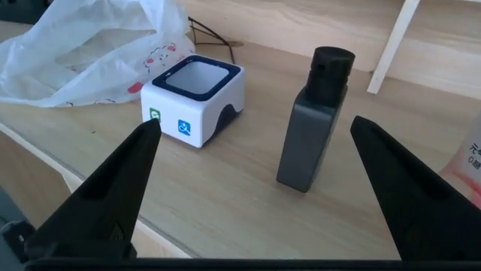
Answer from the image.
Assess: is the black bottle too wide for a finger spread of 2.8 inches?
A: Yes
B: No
B
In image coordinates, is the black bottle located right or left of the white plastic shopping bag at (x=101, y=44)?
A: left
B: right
B
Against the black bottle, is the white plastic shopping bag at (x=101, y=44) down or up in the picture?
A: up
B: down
A
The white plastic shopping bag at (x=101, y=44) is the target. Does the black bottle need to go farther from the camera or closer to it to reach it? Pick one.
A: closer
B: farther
B
